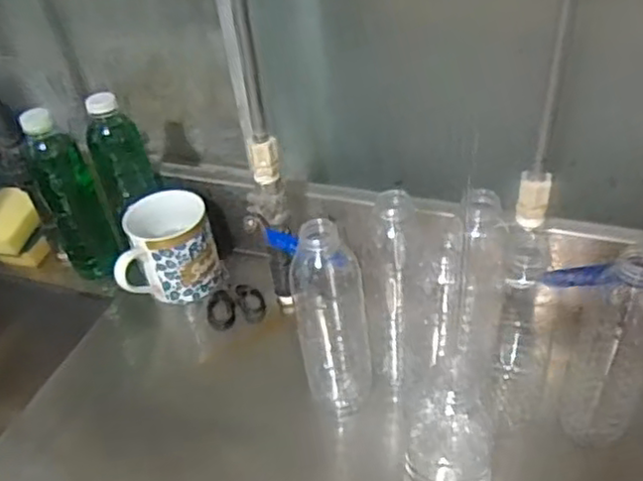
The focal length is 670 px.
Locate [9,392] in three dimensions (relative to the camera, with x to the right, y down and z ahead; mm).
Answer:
(-574, 281, 1221)

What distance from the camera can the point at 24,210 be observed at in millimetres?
821

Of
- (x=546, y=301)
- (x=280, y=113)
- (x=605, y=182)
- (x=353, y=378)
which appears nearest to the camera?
(x=546, y=301)

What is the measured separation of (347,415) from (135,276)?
288mm

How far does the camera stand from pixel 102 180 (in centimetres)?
76.6

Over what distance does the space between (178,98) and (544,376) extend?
0.589 m

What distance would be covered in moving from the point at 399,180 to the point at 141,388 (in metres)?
0.389

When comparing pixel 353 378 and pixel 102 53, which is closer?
pixel 353 378

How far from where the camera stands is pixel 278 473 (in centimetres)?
62.6

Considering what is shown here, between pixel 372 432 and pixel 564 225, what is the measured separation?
27.8 cm

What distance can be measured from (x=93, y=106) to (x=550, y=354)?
52.3 cm

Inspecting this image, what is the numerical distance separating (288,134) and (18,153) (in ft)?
0.982

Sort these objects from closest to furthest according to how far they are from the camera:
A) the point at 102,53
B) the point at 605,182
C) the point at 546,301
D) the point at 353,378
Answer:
1. the point at 546,301
2. the point at 353,378
3. the point at 605,182
4. the point at 102,53

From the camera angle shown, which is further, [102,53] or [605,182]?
[102,53]

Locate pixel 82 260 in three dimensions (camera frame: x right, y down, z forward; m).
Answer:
(-0.281, 0.025, 0.797)

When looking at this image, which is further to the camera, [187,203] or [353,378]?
[187,203]

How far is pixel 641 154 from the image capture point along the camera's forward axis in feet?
2.238

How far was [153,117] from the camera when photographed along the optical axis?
96.1 cm

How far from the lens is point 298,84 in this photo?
793 millimetres

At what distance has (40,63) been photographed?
3.169 ft

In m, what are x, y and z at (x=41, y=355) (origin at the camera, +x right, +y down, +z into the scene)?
(-0.533, 0.221, 1.268)

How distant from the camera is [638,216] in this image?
2.350 ft

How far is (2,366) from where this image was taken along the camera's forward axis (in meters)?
1.210
